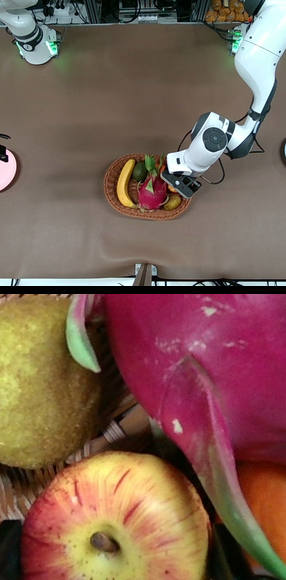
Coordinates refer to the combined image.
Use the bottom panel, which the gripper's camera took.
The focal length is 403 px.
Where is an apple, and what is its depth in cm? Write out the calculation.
Position in the image: (113, 546)
Edges: (21, 548), (207, 548)
Size in the image = 207 - 21 = 186 px
Real size ≈ 6.5 cm
Depth = focal length · real size / size in the image = 403 · 6.5 / 186 = 14.1 cm
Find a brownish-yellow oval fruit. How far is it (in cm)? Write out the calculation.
Position in the image: (30, 381)
Edges: (33, 296), (33, 467)
Size in the image = 467 - 296 = 171 px
Real size ≈ 6.5 cm
Depth = focal length · real size / size in the image = 403 · 6.5 / 171 = 15.3 cm
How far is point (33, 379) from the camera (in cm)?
14.1
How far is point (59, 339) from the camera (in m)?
0.14
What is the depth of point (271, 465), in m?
0.14
